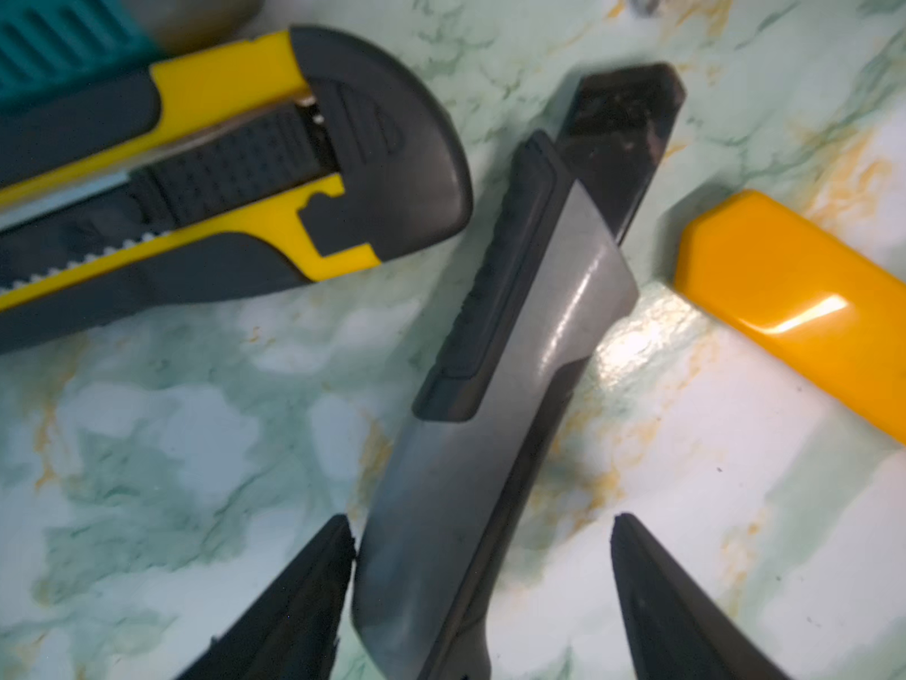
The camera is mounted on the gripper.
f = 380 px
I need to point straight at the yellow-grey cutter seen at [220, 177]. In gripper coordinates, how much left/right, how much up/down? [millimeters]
46 millimeters left, 79 millimeters up
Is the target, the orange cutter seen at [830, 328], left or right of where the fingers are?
right
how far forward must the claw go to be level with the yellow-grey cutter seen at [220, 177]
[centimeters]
0.9 centimeters
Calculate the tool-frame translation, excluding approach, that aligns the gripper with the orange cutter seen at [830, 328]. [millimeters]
74 millimeters right, 50 millimeters up
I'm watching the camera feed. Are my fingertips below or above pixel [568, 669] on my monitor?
above
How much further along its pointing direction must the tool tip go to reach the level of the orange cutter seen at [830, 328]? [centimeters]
0.8 centimeters
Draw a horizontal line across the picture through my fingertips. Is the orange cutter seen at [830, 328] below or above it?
above
